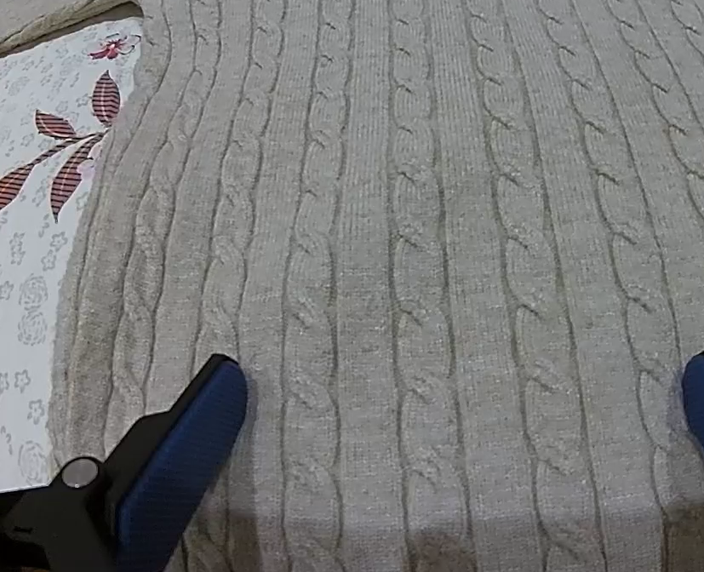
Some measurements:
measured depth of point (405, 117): 15cm
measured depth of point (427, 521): 10cm
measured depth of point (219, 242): 14cm
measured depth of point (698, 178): 12cm
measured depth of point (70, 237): 16cm
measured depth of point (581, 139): 14cm
